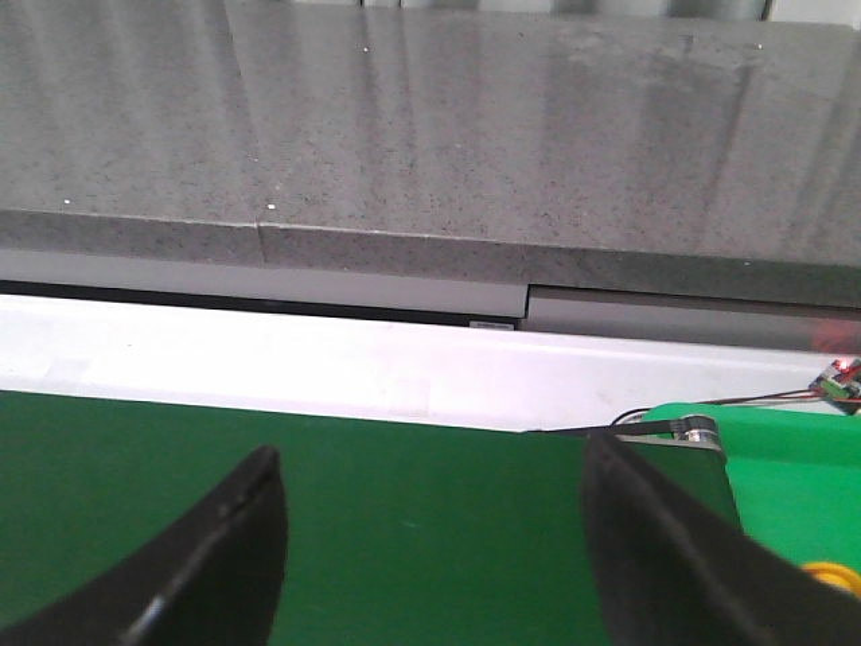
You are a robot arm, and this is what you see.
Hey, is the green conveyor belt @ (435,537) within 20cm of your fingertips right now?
no
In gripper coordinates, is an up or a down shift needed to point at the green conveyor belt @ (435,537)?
down
